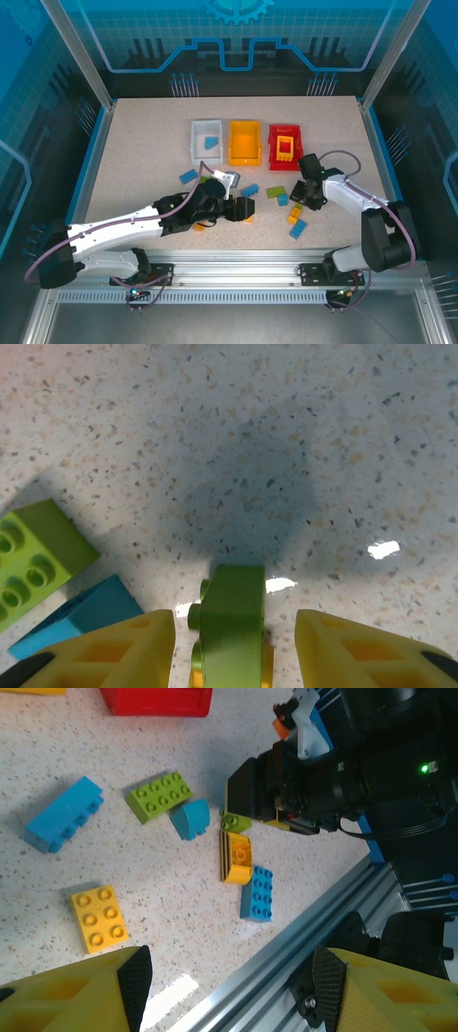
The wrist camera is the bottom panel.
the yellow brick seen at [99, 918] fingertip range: 0.163 metres
